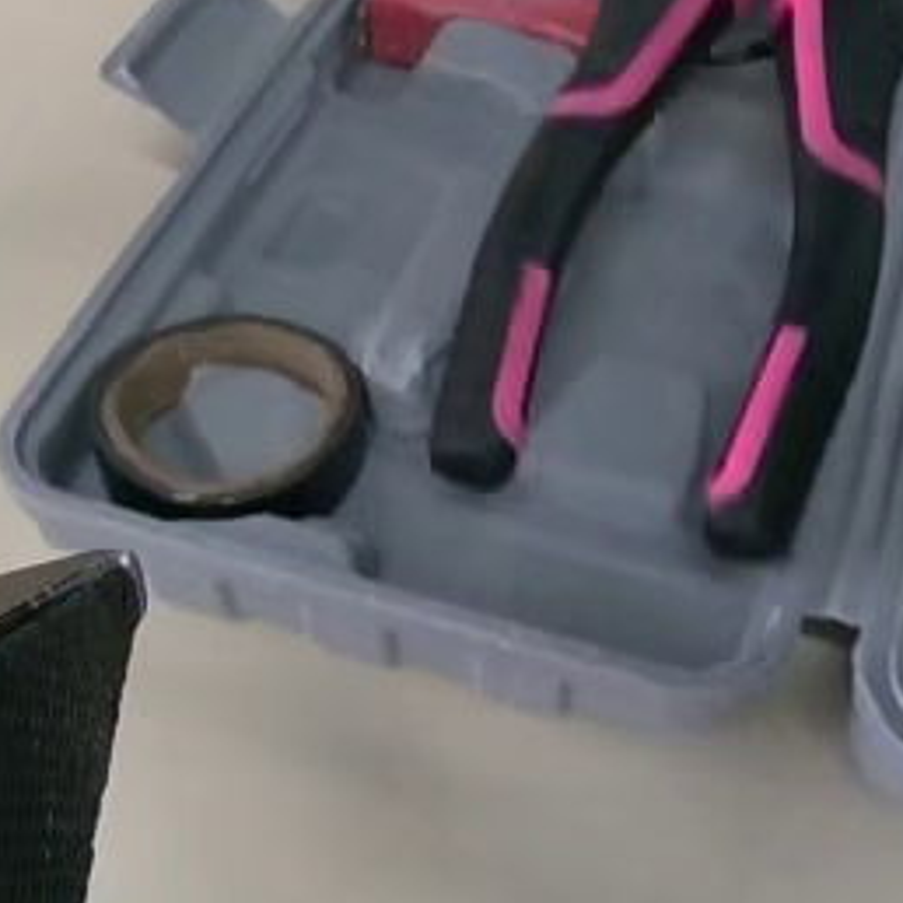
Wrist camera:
the black tape roll - width: 0.042 meters
distance from camera to the black tape roll: 0.218 meters
